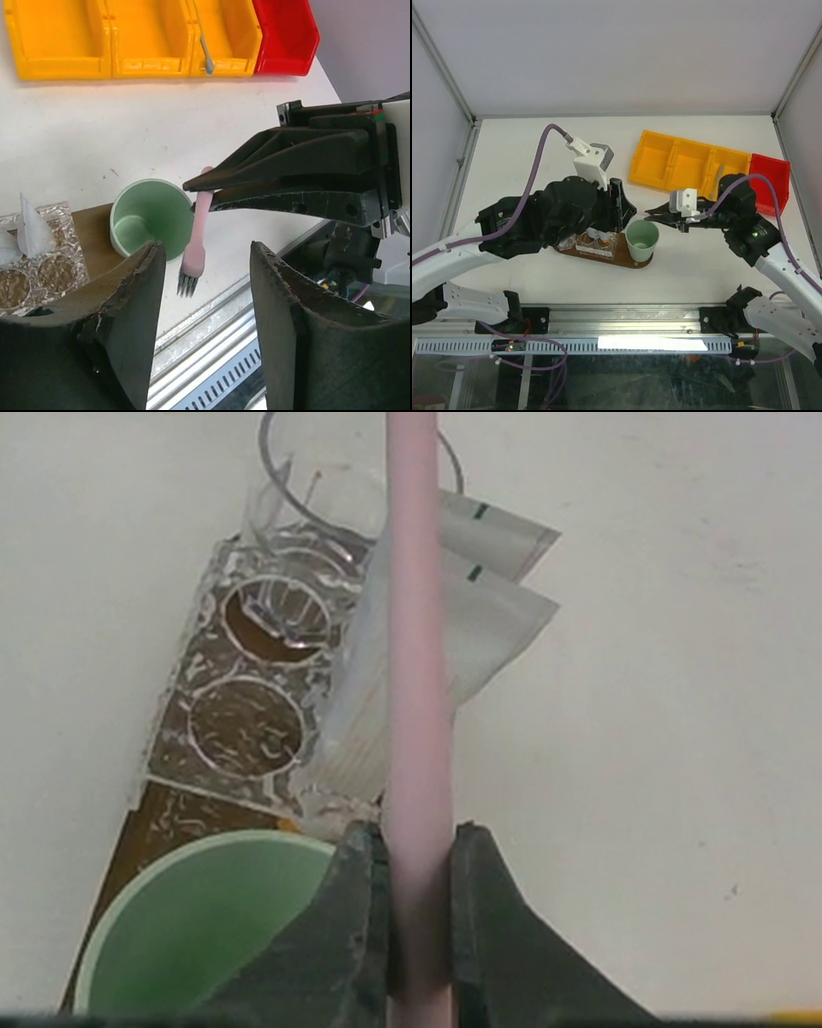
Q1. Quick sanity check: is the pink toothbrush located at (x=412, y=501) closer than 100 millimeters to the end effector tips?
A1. yes

